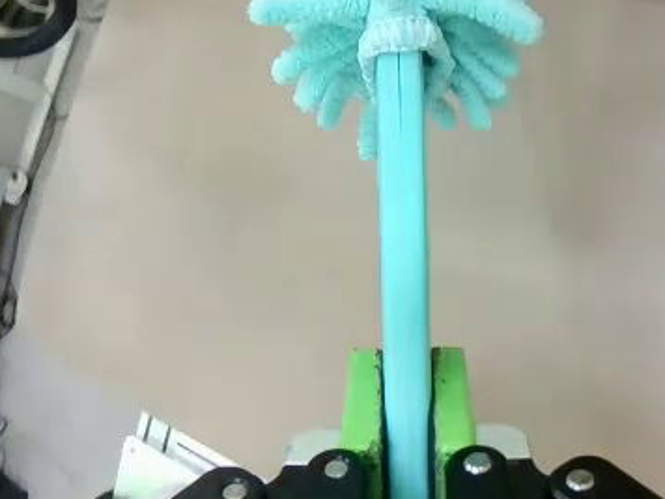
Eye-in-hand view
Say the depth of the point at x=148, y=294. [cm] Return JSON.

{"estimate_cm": 60.8}

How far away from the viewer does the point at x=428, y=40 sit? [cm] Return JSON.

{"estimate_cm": 12.8}

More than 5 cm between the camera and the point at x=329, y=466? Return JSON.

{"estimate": true}

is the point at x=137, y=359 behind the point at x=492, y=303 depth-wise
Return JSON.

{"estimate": true}

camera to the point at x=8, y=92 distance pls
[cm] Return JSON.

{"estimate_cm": 229.6}

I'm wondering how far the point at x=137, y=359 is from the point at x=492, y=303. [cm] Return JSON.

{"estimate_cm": 33.7}

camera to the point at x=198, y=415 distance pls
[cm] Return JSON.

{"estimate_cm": 56.1}

